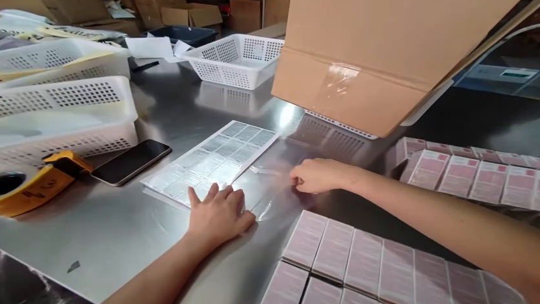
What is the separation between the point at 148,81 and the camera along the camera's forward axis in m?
1.010

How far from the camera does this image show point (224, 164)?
0.458m

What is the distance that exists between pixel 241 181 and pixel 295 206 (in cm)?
12.9

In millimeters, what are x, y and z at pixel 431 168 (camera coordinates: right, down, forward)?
(317, 45, 418)

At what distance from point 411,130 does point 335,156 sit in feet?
2.204

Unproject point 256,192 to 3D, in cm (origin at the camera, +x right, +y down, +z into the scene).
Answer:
(-2.7, 11.1, 40.9)

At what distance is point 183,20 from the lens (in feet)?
9.694

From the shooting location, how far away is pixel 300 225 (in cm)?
31.2

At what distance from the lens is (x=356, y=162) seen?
606 millimetres

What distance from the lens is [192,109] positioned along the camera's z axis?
2.959 feet

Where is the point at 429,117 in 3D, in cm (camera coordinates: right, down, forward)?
(78.3, -22.1, 107.5)

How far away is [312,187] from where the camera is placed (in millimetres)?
331

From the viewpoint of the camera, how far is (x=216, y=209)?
0.308 metres

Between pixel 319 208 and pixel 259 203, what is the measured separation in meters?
0.183

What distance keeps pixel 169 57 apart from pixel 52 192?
898 millimetres

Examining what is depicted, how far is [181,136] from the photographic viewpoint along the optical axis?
2.702 ft
